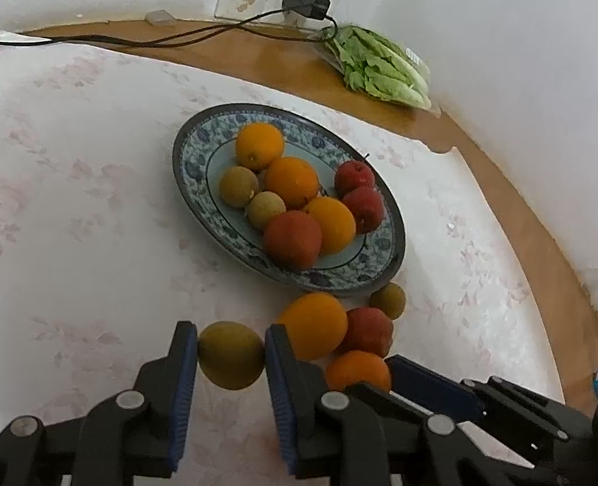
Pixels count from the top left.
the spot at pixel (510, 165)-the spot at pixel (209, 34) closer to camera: the spot at pixel (209, 34)
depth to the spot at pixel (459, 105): 646 millimeters
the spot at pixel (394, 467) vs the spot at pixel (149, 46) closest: the spot at pixel (394, 467)
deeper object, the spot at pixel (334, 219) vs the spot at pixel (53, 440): the spot at pixel (334, 219)
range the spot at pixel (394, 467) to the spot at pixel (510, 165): 716 millimeters
